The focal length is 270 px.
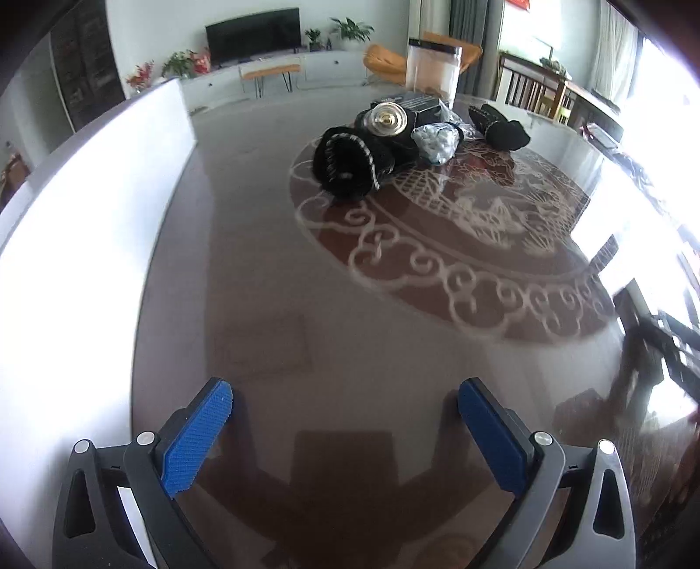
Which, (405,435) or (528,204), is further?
(528,204)

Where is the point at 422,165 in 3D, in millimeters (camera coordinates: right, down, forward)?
(72, -126, 216)

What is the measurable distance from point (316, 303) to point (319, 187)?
0.344 ft

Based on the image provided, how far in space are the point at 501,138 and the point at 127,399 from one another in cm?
41.4

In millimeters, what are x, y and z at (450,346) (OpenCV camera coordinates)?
(53, 21, 127)

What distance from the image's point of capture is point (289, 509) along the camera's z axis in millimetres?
88

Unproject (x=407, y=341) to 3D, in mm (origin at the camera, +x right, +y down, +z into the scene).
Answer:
(31, 18, 129)

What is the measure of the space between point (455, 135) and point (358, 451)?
0.880 ft

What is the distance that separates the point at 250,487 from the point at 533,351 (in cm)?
15.9

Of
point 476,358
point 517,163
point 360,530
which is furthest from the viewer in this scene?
point 517,163

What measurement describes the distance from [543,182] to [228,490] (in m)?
0.377

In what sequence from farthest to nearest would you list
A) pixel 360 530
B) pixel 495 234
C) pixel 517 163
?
1. pixel 517 163
2. pixel 495 234
3. pixel 360 530

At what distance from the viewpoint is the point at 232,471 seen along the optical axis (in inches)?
3.79

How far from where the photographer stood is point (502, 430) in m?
0.071

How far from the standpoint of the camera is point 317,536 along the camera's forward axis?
3.22 inches

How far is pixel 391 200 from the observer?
185 millimetres

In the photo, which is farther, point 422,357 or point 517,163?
point 517,163

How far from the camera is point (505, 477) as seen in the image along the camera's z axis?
6.1cm

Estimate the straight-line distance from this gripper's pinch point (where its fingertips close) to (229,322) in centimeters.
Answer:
6.5

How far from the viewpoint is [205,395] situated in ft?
0.302

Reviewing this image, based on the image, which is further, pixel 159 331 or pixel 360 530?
pixel 159 331

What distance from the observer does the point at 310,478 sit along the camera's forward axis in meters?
0.096

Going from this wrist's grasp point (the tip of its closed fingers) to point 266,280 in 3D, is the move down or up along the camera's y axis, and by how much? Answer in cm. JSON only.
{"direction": "up", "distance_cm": 4.8}

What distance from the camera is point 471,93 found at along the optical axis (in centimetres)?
168.7

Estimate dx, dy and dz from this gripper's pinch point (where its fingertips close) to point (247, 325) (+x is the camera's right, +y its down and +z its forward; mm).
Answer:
(-50, -24, 4)

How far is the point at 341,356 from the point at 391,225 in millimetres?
95

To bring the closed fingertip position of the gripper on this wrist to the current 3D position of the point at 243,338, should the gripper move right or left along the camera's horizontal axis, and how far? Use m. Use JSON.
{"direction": "left", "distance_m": 0.051}
